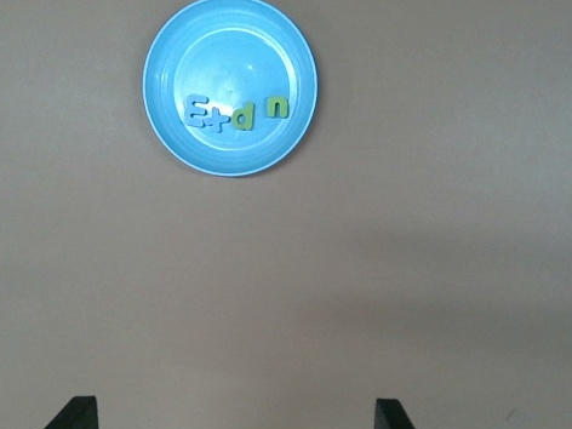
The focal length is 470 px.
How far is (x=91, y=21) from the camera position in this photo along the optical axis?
558 millimetres

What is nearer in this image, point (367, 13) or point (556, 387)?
point (367, 13)

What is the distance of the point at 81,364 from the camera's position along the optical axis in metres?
0.598

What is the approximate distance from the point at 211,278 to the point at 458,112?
36.0cm

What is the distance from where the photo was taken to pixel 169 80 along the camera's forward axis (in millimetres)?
555

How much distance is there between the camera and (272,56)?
1.831 ft

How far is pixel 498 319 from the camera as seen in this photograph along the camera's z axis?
0.597 metres

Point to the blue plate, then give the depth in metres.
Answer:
(165, 97), 0.555 metres

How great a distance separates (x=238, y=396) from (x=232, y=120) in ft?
1.163

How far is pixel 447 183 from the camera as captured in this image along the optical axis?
0.580 meters

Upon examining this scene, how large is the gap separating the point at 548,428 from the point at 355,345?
0.920ft

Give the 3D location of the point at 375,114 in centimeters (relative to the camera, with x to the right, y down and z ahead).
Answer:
(10.5, -11.8, 57.2)

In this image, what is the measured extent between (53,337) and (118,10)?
41.7cm

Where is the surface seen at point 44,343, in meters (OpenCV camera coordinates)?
(-0.320, 0.171, 0.595)

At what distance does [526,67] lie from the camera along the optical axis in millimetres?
568

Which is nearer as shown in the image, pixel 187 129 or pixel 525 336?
pixel 187 129

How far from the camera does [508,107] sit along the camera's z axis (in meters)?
0.572
